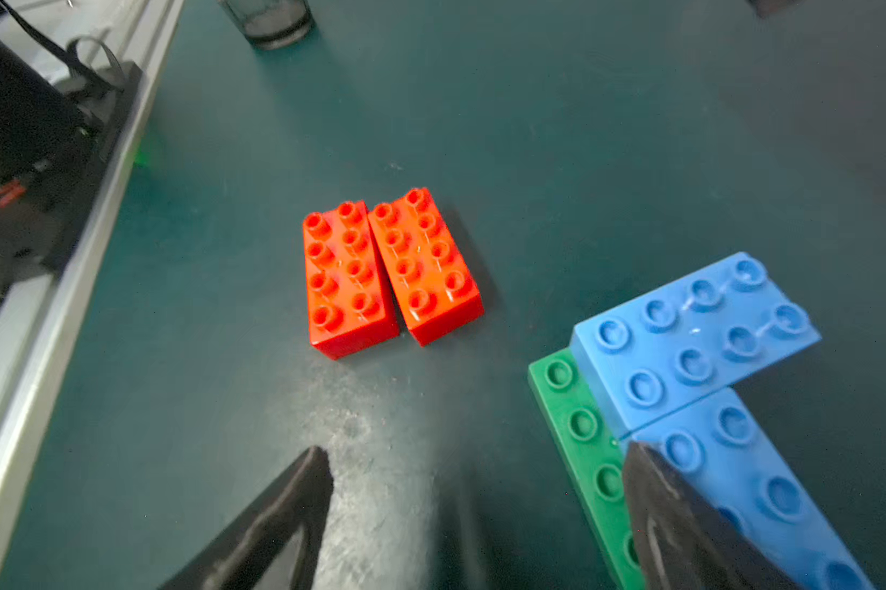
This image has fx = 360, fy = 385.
Input: pointing line of jaws within 1 inch of the blue brick located at (x=683, y=340)
True or false?
Output: false
Input: Camera view: the green building block left or right of the gripper?
Output: From what I can see, right.
